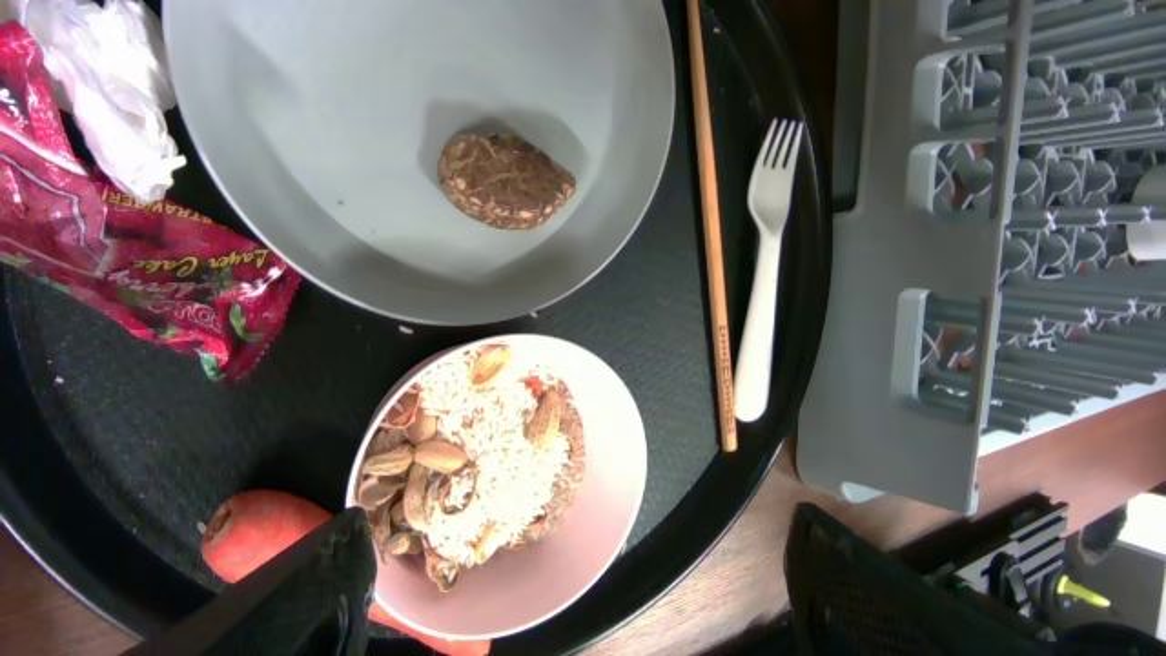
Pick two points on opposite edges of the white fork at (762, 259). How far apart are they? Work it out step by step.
True size ≈ 16.0 cm
Edges: (742, 420), (780, 122)
Apparent size = √((780 − 742)² + (420 − 122)²) = 300 px
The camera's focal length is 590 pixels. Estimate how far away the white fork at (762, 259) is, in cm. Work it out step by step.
Depth = focal length × true size / apparent size = 590 × 16.0 / 300 = 31.5 cm
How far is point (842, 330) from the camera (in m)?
0.329
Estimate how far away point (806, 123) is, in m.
0.304
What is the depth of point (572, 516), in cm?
26.8
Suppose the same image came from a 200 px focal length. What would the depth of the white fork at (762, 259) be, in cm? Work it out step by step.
Depth = focal length × true size / apparent size = 200 × 16.0 / 300 = 10.7 cm
